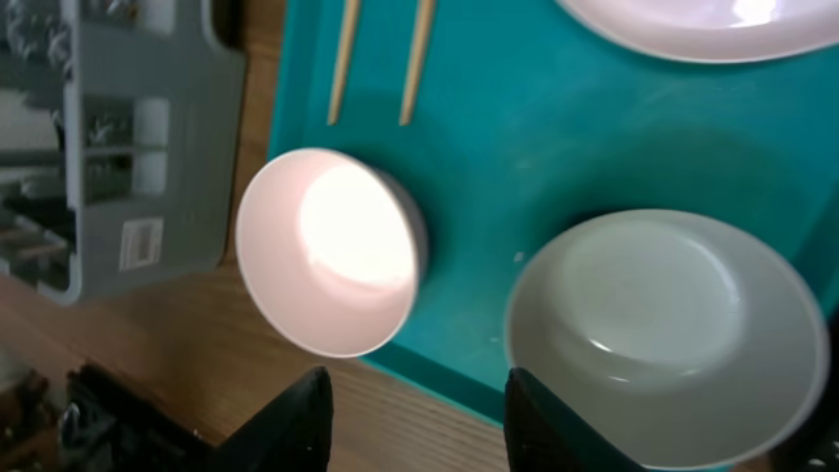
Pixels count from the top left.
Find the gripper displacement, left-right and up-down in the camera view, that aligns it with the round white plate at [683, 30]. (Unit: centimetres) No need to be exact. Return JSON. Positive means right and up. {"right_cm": 11, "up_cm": 8}
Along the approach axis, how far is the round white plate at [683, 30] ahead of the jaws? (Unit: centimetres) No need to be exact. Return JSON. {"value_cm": 13}
